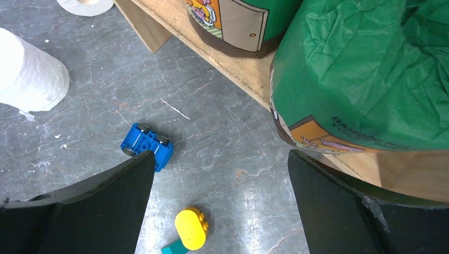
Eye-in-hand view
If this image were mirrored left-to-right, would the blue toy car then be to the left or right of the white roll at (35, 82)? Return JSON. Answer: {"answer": "left"}
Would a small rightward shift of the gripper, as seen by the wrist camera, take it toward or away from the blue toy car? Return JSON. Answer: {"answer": "away from"}
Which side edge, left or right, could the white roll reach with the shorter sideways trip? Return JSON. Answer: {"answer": "left"}
